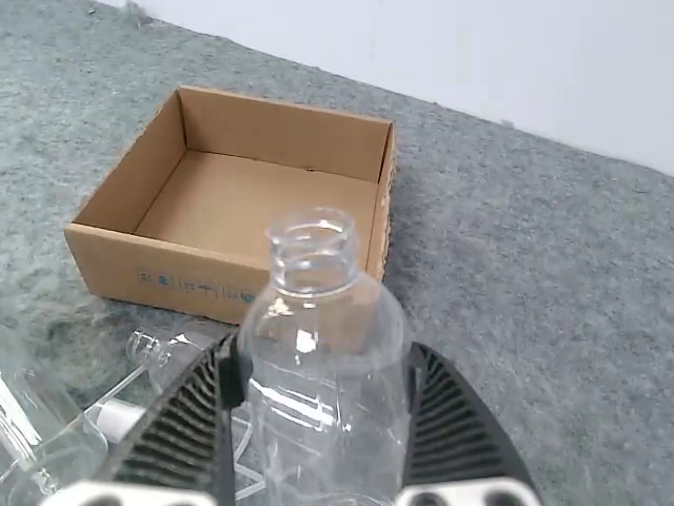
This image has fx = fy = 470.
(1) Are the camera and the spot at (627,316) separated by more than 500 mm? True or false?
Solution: false
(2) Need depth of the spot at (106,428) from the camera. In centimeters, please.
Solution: 24.0 cm
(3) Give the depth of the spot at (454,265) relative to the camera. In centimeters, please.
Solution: 35.4 cm
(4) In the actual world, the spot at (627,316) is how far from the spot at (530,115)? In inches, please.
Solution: 9.5 in
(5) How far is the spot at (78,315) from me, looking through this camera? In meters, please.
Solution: 0.296 m
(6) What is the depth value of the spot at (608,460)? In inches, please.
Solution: 10.7 in
